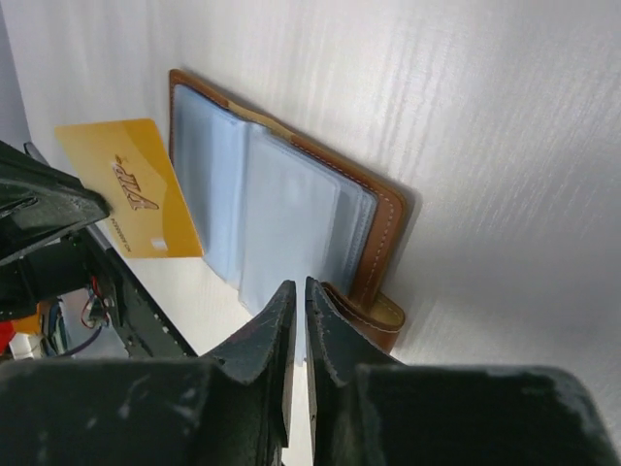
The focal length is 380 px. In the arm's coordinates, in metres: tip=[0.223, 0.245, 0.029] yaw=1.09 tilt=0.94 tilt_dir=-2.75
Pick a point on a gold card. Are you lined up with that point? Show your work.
Gold card: pixel (119, 159)
Spot straight below the gripper: (336, 272)
Gap right in the picture ≈ -0.107 m
Gap up in the picture ≈ 0.041 m
Picture right, in the arm's axes = (cos(yaw), sin(yaw)) = (cos(1.09), sin(1.09)) = (0.462, 0.887)
Picture up, in the arm's axes = (-sin(yaw), cos(yaw)) = (-0.887, 0.462)
Move = gap right × picture right + gap up × picture up = -0.107 × (0.462, 0.887) + 0.041 × (-0.887, 0.462) = (-0.086, -0.076) m
New position = tip + move = (0.223, 0.245) + (-0.086, -0.076) = (0.137, 0.169) m
Length of the move = √((-0.086)² + (-0.076)²) = 0.115 m
Lined up (within 0.02 m)? 0.115 ≥ 0.02, so no
